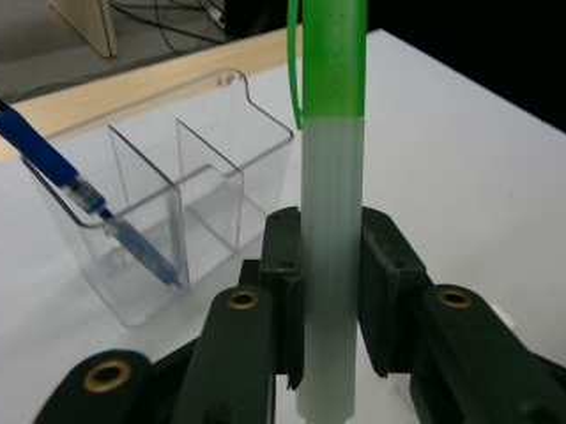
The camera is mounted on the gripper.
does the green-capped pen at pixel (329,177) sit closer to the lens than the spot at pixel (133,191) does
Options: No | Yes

Yes

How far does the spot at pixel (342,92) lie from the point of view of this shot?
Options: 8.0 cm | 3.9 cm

8.0 cm

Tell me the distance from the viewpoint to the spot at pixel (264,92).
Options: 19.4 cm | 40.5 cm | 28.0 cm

40.5 cm

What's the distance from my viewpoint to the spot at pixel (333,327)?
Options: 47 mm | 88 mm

88 mm

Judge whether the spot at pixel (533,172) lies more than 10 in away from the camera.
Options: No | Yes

Yes

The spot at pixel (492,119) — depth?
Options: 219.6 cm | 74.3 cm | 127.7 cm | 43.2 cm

43.2 cm

